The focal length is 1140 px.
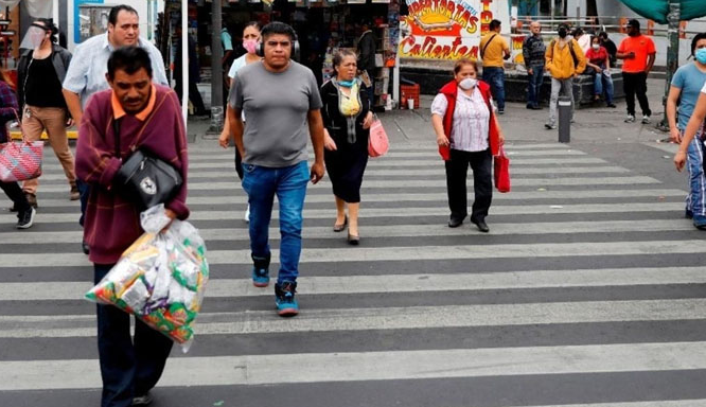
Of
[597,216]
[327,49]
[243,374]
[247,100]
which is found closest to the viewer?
[243,374]

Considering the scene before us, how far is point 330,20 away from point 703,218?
41.1 ft

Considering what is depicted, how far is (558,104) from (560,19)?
74.8ft

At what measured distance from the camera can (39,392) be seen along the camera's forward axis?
5.84 meters

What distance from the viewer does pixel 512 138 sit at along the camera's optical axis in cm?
1781

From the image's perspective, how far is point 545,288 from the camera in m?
8.09

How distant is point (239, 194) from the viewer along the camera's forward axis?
486 inches

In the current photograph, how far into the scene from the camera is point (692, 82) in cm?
1063

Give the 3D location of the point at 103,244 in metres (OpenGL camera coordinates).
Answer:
(-1.14, -0.19, -5.18)

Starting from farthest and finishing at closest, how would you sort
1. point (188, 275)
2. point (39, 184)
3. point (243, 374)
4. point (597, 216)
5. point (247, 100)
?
1. point (39, 184)
2. point (597, 216)
3. point (247, 100)
4. point (243, 374)
5. point (188, 275)

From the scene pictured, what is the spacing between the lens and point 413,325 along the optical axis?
7.11m

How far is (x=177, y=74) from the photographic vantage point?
19821 mm

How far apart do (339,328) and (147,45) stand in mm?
2693

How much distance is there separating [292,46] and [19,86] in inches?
244

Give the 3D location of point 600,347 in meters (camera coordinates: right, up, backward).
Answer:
(1.45, -0.84, -6.65)

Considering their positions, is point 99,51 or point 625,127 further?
point 625,127

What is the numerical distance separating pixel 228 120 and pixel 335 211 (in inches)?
137

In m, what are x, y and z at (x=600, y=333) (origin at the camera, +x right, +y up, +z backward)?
(1.51, -0.79, -6.95)

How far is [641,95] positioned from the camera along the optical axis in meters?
19.6

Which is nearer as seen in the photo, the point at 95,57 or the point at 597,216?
the point at 95,57

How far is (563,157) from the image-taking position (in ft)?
50.8

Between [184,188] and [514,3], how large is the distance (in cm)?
4749
